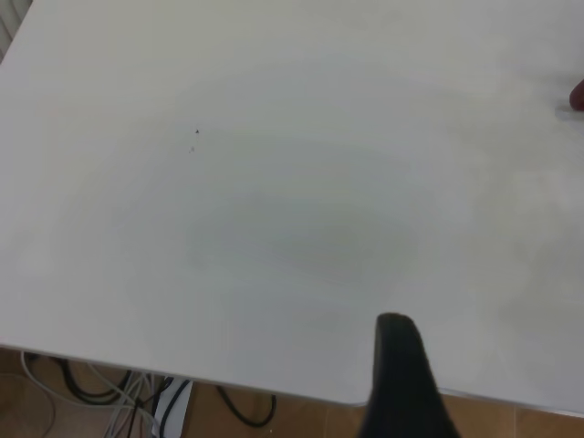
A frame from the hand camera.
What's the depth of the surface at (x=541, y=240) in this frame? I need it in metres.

around 0.531 m

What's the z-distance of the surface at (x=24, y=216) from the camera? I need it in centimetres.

around 52.9 cm

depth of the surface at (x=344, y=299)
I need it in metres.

around 0.502 m

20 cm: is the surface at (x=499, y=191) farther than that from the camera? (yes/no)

yes

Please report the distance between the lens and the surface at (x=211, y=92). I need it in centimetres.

around 59.5 cm

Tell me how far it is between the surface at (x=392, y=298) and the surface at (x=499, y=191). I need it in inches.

around 6.2 in

